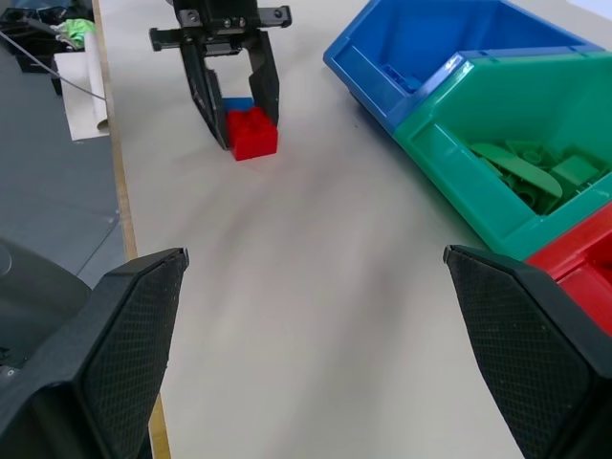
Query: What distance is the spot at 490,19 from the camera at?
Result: 35.4 centimetres.
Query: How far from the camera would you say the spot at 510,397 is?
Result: 7.4 centimetres.
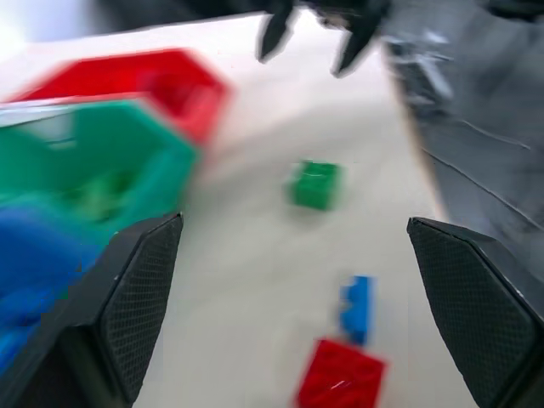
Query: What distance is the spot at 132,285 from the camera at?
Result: 6.5 centimetres.
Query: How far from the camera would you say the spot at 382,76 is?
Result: 39.6 centimetres.
